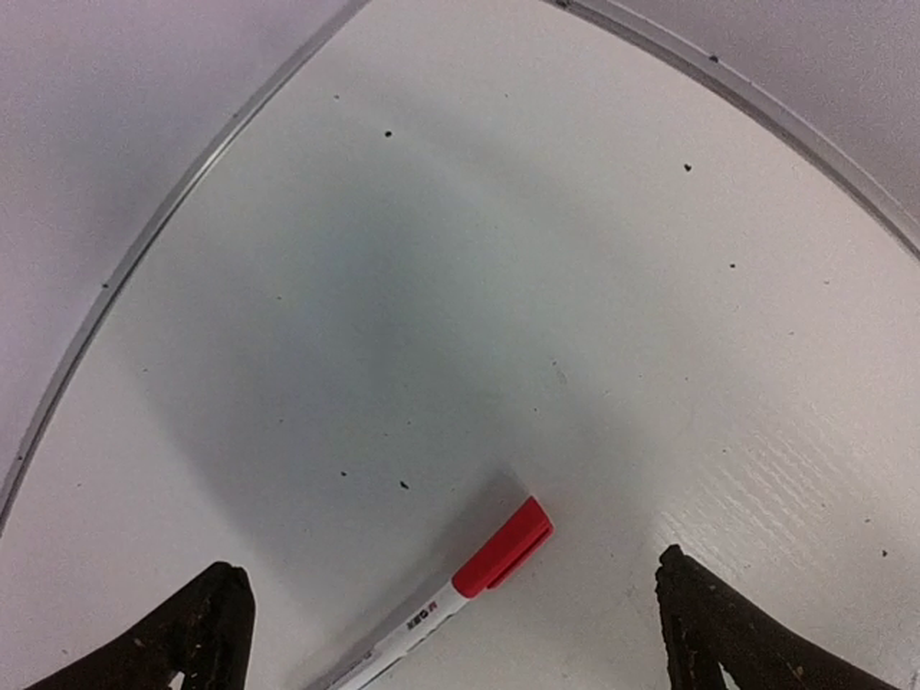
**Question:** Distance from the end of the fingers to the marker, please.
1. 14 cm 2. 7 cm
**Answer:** 2.

